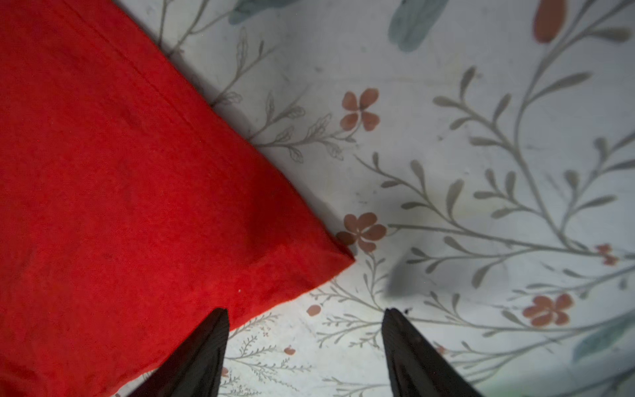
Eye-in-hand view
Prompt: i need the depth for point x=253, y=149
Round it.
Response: 4 inches

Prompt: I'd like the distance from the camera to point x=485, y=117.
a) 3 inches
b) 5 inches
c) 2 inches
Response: a

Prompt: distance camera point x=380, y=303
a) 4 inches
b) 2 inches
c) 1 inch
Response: a

